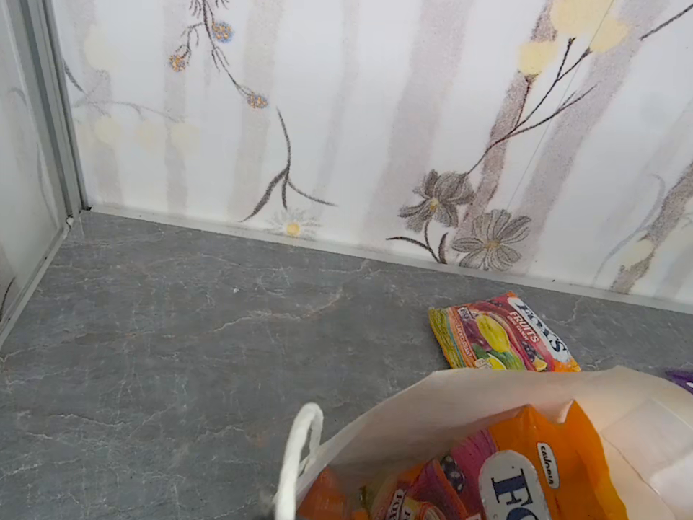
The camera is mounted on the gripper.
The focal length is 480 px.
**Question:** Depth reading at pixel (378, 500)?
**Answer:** 35 centimetres from the camera.

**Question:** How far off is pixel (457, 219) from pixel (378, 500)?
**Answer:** About 41 centimetres, straight-line.

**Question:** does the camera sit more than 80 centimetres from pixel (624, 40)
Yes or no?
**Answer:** No.

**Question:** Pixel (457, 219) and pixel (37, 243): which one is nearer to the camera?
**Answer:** Should be pixel (37, 243).

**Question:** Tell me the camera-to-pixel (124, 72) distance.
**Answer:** Somewhere near 52 centimetres.

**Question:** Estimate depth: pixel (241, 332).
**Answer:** It's 54 centimetres away.

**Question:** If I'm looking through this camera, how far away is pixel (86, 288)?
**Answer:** Roughly 52 centimetres.

